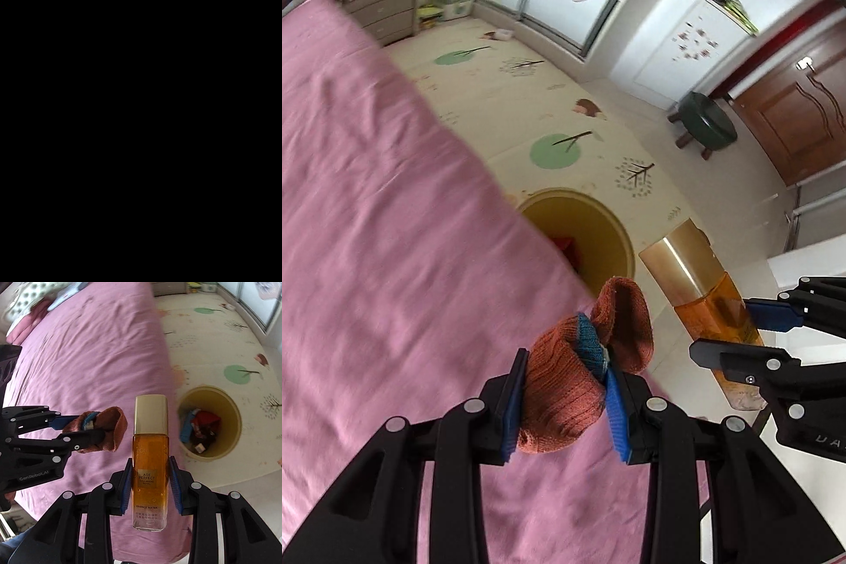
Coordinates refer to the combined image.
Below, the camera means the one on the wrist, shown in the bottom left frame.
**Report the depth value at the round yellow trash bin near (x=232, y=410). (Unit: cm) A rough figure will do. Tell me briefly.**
It's 45 centimeters away.

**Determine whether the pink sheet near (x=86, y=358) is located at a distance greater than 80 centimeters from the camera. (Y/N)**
N.

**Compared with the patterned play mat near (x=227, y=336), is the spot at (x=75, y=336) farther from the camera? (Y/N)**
N.

